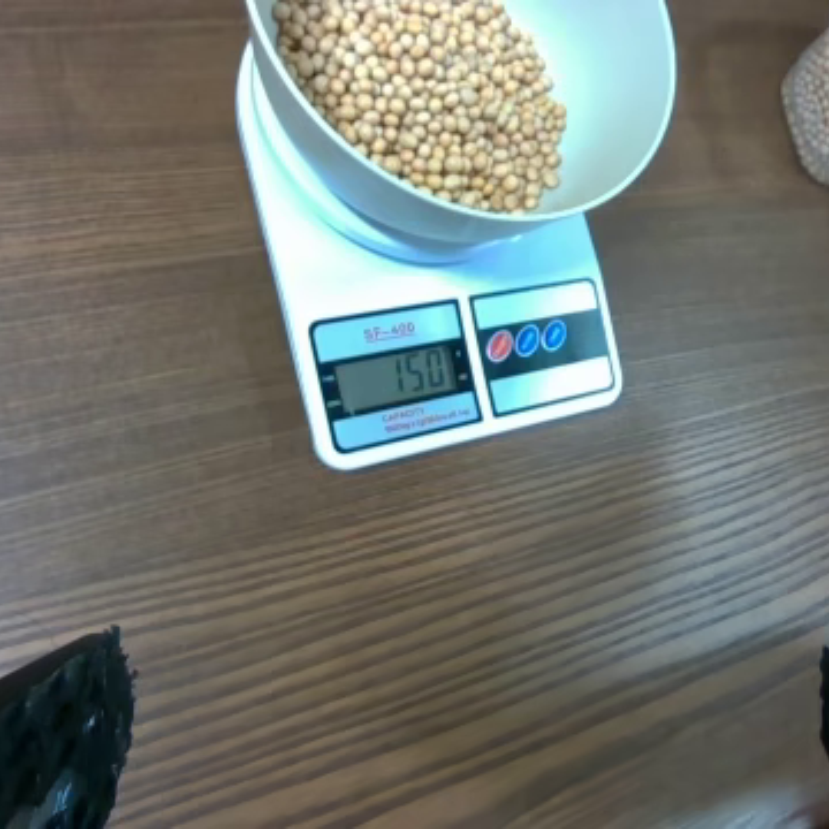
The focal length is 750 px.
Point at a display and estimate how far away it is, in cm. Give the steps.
Pixel: (397, 378)
Opposite edges: (339, 391), (451, 367)
Size in pixels = sqrt((451 - 339)^2 + (391 - 367)^2) = 115 px
Actual size ≈ 5.0 cm
Depth = focal length * actual size / size in pixels = 750 * 5.0 / 115 = 32.6 cm
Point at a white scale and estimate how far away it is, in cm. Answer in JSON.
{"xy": [450, 341], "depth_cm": 32.7}
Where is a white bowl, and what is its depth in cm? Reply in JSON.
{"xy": [602, 37], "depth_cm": 32.0}
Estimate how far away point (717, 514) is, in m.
0.392
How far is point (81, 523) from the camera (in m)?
0.276
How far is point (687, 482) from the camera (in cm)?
38.7
